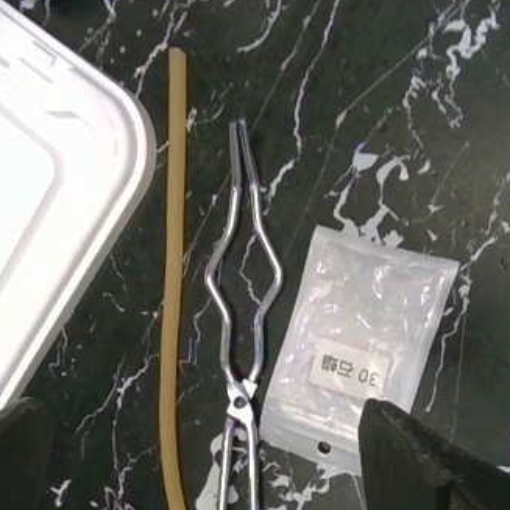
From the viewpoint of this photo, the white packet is 11 inches away.
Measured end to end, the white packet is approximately 4 inches.
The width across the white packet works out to 2 inches.
